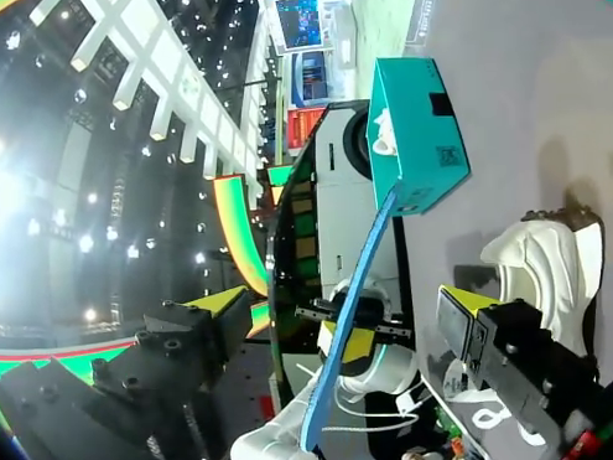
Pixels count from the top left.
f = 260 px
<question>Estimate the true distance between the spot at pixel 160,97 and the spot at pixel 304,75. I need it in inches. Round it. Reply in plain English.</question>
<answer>The actual distance between the spot at pixel 160,97 and the spot at pixel 304,75 is close to 161 in.</answer>
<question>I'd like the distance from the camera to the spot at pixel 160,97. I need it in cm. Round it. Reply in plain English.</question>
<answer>The spot at pixel 160,97 appears at a camera distance of 532 cm.</answer>
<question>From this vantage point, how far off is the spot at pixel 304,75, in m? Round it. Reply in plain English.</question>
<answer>The z-distance from the camera to the spot at pixel 304,75 is 6.63 m.</answer>
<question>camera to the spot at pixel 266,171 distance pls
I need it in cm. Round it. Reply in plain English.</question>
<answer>The camera sees the spot at pixel 266,171 at a depth of 731 cm.</answer>
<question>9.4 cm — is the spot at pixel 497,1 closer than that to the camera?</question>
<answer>No.</answer>
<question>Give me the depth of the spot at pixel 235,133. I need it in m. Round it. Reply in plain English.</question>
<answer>The spot at pixel 235,133 sits 7.48 m from the camera.</answer>
